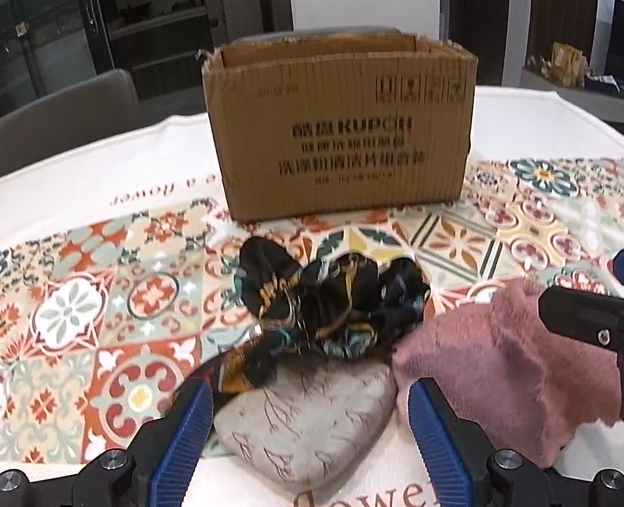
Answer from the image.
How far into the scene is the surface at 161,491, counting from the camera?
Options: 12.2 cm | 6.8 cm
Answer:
6.8 cm
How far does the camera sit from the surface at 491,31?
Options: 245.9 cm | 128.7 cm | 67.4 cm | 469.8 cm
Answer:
245.9 cm
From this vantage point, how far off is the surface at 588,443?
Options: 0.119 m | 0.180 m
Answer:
0.180 m
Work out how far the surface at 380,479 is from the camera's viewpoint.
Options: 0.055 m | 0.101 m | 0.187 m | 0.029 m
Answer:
0.187 m
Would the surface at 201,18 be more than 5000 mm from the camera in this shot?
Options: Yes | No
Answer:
No
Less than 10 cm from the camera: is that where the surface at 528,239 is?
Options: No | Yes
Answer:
No
